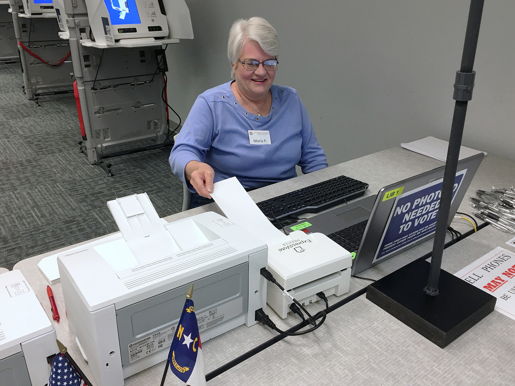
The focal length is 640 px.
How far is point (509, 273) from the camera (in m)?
1.533
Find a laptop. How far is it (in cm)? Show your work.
Pixel: (391, 216)
Edge pixels: (286, 231), (482, 157)
Size in the image = √((482 − 286)² + (231 − 157)²) = 210 px
Physical size ≈ 50.6 cm
Depth = focal length × physical size ÷ size in the image = 640 × 50.6 ÷ 210 = 154.2 cm
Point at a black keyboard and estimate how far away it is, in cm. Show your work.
Pixel: (313, 197)
Edge pixels: (261, 210), (367, 184)
Size in the image = √((367 − 261)² + (210 − 184)²) = 109 px
Physical size ≈ 31.7 cm
Depth = focal length × physical size ÷ size in the image = 640 × 31.7 ÷ 109 = 186.1 cm
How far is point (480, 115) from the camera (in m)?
2.335
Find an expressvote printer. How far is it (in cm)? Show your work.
Pixel: (288, 252)
Edge pixels: (214, 184), (339, 295)
Size in the image = √((339 − 214)² + (295 − 184)²) = 167 px
Physical size ≈ 37.4 cm
Depth = focal length × physical size ÷ size in the image = 640 × 37.4 ÷ 167 = 143.3 cm
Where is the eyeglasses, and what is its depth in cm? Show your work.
Pixel: (256, 64)
Edge pixels: (238, 60), (276, 64)
Size in the image = √((276 − 238)² + (64 − 60)²) = 38 px
Physical size ≈ 12.4 cm
Depth = focal length × physical size ÷ size in the image = 640 × 12.4 ÷ 38 = 208.8 cm
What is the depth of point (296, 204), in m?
1.815
